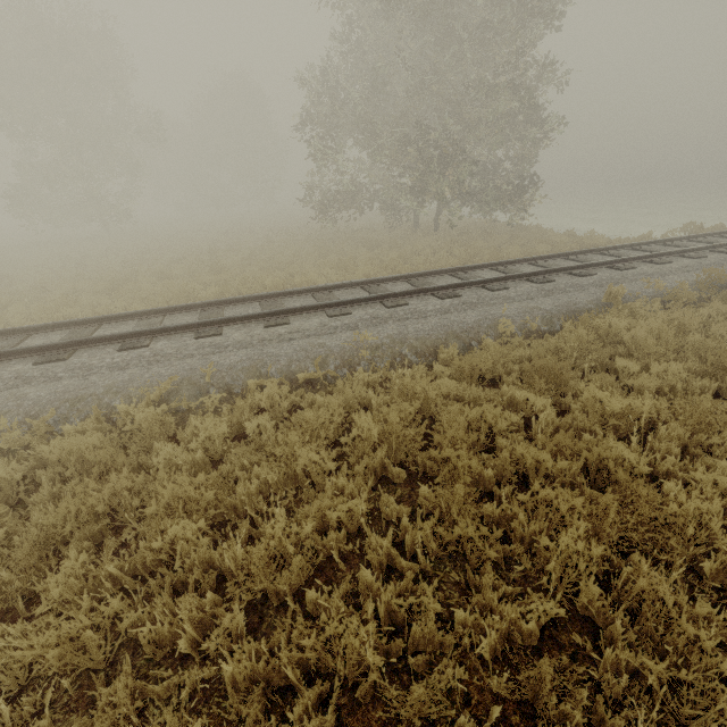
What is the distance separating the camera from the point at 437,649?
287 cm

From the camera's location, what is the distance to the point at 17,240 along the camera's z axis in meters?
31.8

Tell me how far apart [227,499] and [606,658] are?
356 centimetres

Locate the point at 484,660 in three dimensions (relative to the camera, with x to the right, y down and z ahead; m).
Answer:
(0.93, 2.29, 2.80)

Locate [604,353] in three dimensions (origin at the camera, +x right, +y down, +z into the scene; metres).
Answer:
(4.26, -0.17, 6.42)

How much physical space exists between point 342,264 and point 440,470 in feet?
36.7

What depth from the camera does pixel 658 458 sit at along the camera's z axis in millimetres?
4293

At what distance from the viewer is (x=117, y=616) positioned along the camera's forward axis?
298 centimetres

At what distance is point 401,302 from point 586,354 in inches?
154

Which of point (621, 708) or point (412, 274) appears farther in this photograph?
point (412, 274)

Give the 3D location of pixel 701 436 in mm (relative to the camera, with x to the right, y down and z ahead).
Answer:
(4013, 870, 4316)

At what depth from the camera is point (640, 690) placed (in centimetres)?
259

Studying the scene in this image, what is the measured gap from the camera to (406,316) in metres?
8.11

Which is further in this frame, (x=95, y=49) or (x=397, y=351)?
(x=95, y=49)

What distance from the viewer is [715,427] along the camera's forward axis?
4.36 m

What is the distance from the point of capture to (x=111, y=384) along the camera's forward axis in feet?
20.2

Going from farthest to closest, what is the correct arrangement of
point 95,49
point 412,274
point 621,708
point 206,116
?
point 206,116 > point 95,49 > point 412,274 > point 621,708

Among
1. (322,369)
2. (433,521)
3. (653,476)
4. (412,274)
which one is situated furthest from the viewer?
(412,274)

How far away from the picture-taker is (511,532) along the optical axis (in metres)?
3.79

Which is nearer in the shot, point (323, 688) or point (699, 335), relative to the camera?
point (323, 688)

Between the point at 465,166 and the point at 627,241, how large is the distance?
777cm

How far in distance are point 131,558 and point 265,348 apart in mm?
4230
